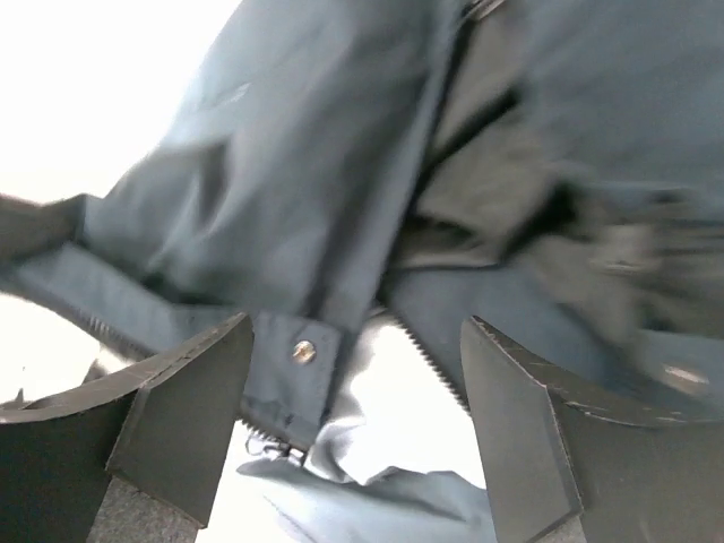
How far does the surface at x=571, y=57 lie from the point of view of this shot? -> 19.0 cm.
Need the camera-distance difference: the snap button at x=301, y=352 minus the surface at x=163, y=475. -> 13.1 cm.
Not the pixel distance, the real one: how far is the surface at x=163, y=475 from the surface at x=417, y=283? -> 16.4 cm.
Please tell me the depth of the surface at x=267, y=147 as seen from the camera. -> 23.4 cm.
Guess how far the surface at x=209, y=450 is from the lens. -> 11.3 cm.
